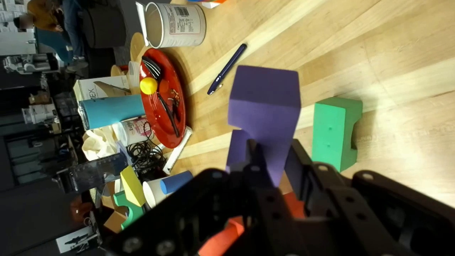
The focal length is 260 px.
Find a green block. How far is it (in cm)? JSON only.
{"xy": [328, 137], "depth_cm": 28.6}
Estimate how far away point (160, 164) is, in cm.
80.8
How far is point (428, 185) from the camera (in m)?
0.252
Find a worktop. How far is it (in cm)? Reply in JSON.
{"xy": [408, 71], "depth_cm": 24.5}
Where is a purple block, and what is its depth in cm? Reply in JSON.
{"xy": [266, 113], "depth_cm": 14.7}
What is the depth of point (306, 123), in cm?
34.7
